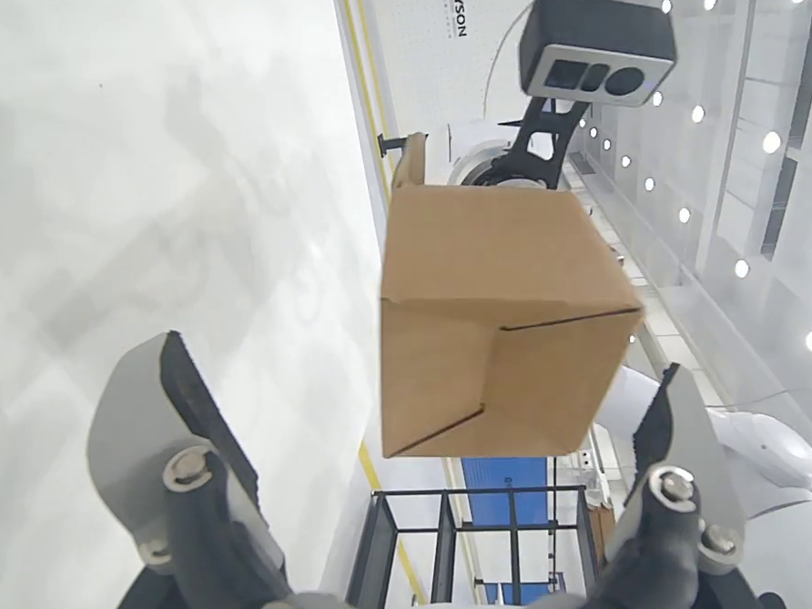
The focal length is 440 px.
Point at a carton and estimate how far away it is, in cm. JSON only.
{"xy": [496, 313], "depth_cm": 12.8}
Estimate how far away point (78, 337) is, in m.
0.177
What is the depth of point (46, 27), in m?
0.161
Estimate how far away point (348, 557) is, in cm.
194.7
